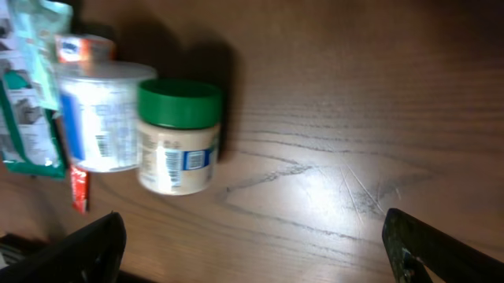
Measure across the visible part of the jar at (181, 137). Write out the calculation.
True size ≈ 5.9 cm
Edges: (139, 134), (218, 140)
Apparent size = √((218 - 139)² + (140 - 134)²) = 79 px
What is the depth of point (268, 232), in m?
0.253
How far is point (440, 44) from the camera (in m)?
0.156
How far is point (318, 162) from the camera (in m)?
0.211
